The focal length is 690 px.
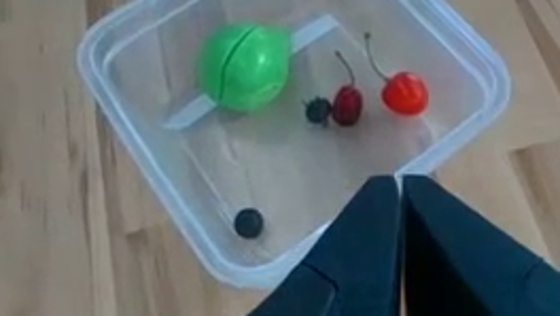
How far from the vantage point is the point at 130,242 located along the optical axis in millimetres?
384

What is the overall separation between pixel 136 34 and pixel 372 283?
0.35 meters

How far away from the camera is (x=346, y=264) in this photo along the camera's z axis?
0.07 metres

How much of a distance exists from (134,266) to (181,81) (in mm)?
113

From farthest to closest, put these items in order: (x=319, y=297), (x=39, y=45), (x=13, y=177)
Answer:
(x=39, y=45)
(x=13, y=177)
(x=319, y=297)

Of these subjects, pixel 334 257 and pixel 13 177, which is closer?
pixel 334 257

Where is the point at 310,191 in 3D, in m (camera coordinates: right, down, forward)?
(0.018, 0.018, 0.383)

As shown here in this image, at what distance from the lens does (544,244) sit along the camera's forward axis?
355 millimetres

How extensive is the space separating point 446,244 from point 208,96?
32.1 centimetres

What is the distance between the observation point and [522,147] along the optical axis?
14.88 inches

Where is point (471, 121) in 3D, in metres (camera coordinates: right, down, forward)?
(0.094, -0.018, 0.329)

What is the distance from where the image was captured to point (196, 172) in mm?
397

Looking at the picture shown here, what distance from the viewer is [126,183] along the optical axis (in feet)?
1.31

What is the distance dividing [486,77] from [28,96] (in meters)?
0.27

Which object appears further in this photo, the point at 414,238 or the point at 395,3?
the point at 395,3

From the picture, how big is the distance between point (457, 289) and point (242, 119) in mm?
339

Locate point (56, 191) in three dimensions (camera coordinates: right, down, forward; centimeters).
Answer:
(-12.5, 1.8, 40.2)

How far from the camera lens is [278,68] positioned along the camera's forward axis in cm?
38.0

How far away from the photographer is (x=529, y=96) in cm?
39.0

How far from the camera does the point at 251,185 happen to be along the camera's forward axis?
1.277ft

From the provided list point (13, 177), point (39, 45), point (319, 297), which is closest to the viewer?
point (319, 297)

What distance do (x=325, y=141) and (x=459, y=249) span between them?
0.32 metres
